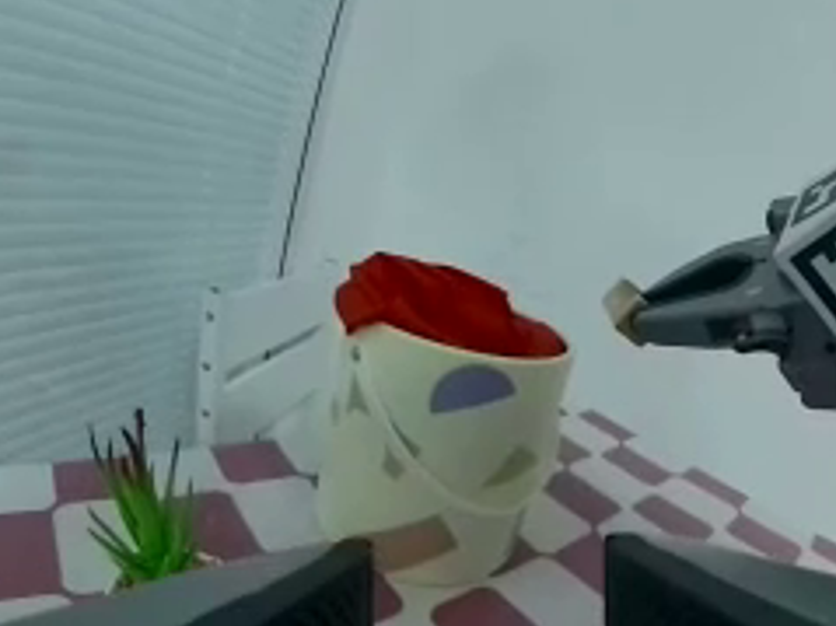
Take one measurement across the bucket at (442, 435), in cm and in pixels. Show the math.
Actual span ≈ 15.9 cm
Opposite edges: (328, 444), (546, 479)
Span in the image = √((546 - 328)² + (479 - 444)²) = 221 px
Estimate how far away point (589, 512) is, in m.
0.504
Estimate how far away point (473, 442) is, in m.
0.334
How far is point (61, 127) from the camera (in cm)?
39.6
